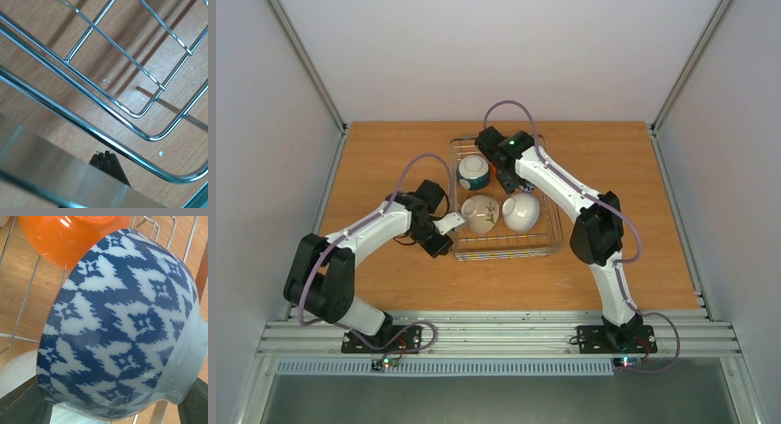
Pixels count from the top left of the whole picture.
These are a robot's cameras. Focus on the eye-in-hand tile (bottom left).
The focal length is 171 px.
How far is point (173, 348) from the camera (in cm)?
6.7
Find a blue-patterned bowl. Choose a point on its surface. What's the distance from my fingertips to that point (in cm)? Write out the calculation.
Where the fingertips would meet: pixel (115, 379), depth ≈ 9.5 cm
Blue-patterned bowl: pixel (120, 324), depth ≈ 5.9 cm
Ahead = object depth − fingertip depth = 5.9 − 9.5 = -3.6 cm
Right of the fingertips ≈ 0.1 cm
Down from the fingertips ≈ -3.2 cm
Distance = √(ahead² + right² + down²) = √((-3.6)² + 0.1² + (-3.2)²) = 4.8 cm
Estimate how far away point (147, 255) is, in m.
0.07
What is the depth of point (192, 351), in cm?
7.2
